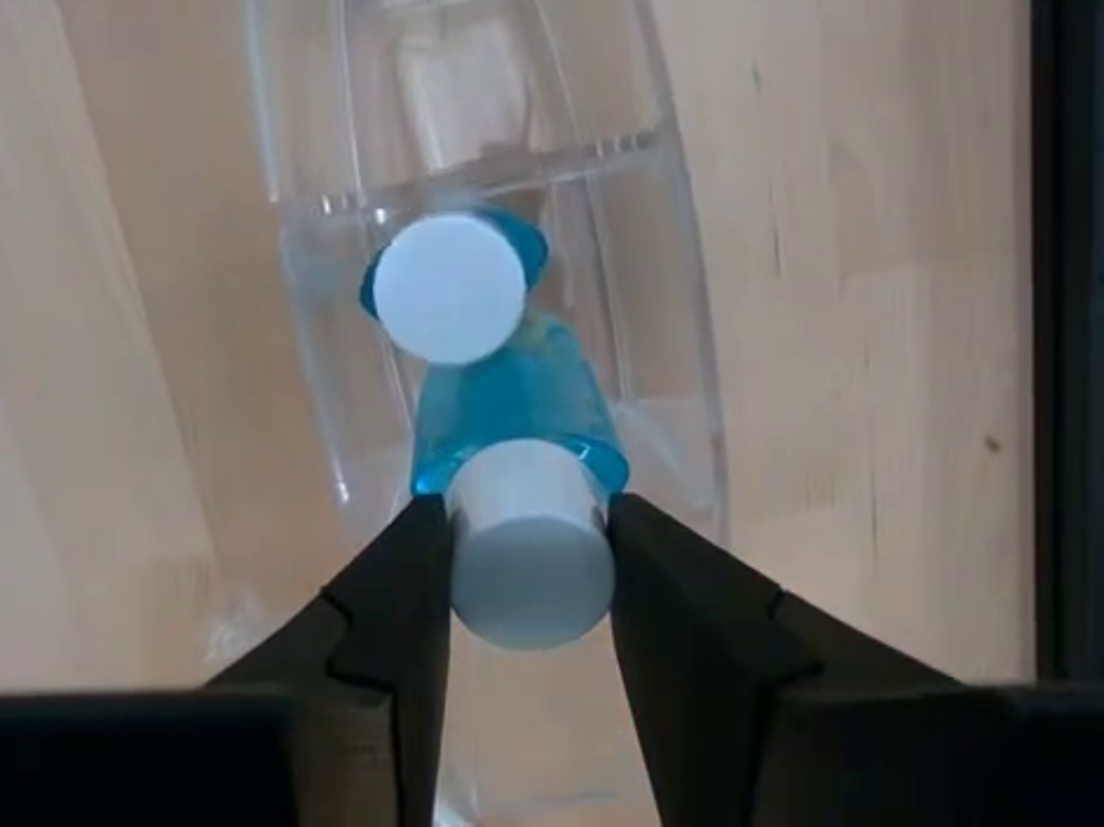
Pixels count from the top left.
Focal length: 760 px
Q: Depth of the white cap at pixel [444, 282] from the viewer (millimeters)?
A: 111 millimeters.
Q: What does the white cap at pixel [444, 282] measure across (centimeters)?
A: Something like 2.2 centimeters.
